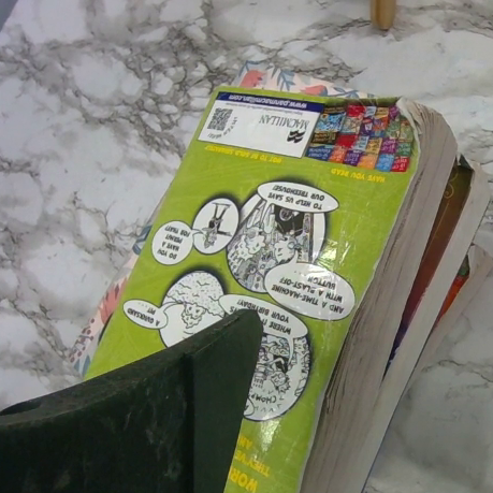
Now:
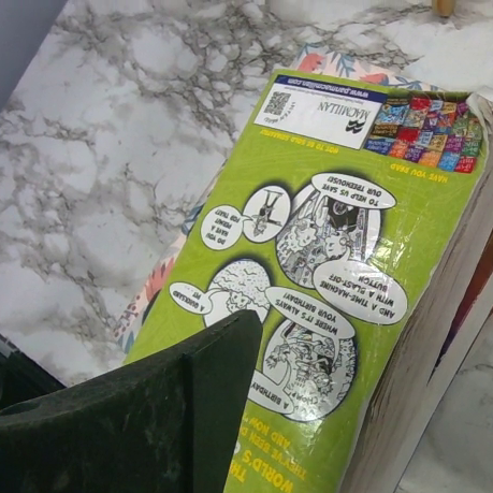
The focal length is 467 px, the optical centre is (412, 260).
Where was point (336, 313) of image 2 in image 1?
[289, 313]
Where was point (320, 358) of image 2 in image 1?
[276, 358]
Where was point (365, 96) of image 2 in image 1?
[304, 106]
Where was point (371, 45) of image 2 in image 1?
[315, 60]
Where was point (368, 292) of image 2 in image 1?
[318, 291]
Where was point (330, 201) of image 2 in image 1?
[276, 208]
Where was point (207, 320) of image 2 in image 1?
[165, 333]
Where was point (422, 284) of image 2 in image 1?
[367, 278]
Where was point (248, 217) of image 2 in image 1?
[198, 230]
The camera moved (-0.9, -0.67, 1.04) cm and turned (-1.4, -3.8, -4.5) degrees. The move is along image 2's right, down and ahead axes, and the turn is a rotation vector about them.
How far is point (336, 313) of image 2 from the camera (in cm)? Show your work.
Same point in image 1: (289, 313)
Lens distortion: small
Without the rotation = (289, 313) rotated by (1.4, 3.8, 4.5) degrees = (319, 292)
Disparity in y = 292 - 313 = -21 px
Pixels from centre = 292 - 260 = 32 px
Depth = (focal length · move down - pixels from centre · move ahead) / disparity = (467 · (-0.67) - 32 · 1.04) / (-21) = (-312.89 - 33.28) / (-21) = -346.17 / (-21) = 16.5 cm
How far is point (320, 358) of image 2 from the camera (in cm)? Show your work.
Same point in image 1: (276, 358)
Lens distortion: small
Without the rotation = (276, 358) rotated by (1.4, 3.8, 4.5) degrees = (303, 335)
Disparity in y = 335 - 358 = -23 px
Pixels from centre = 335 - 260 = 75 px
Depth = (focal length · move down - pixels from centre · move ahead) / disparity = (467 · (-0.67) - 75 · 1.04) / (-23) = (-312.89 - 78) / (-23) = -390.89 / (-23) = 17.0 cm
